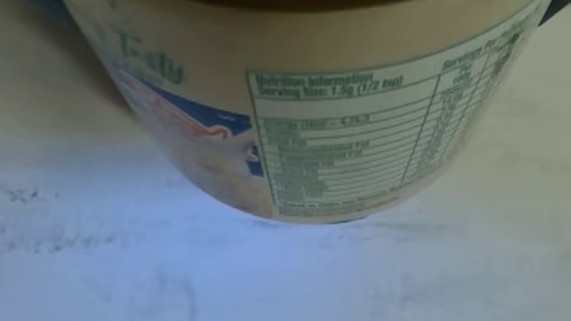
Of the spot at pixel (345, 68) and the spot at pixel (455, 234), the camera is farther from the spot at pixel (455, 234).
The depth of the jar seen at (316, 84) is 0.06 meters.
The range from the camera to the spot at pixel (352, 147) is 0.07 meters.
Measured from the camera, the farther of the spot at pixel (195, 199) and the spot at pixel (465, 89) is the spot at pixel (195, 199).
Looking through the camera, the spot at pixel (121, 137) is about 0.16 meters away.
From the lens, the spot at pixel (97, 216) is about 0.15 meters away.
